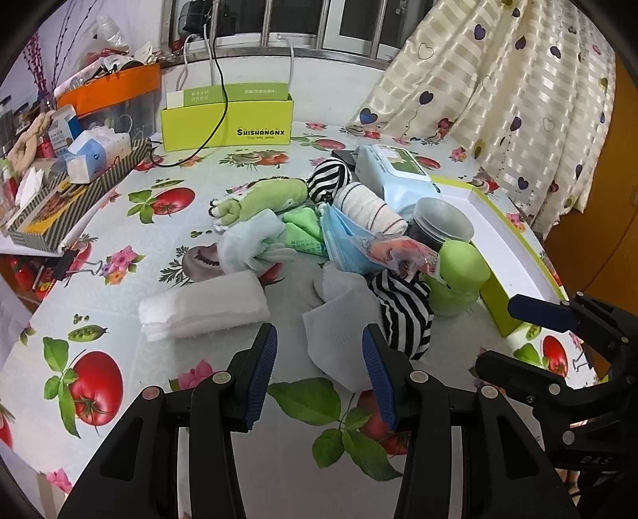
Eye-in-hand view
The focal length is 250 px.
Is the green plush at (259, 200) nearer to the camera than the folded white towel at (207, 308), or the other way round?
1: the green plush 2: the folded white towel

2

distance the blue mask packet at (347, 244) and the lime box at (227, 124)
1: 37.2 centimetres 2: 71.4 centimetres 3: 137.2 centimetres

1

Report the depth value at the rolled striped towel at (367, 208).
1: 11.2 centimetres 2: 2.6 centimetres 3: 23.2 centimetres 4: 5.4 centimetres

3

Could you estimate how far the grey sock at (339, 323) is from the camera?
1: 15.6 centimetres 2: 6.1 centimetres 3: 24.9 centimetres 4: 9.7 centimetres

1

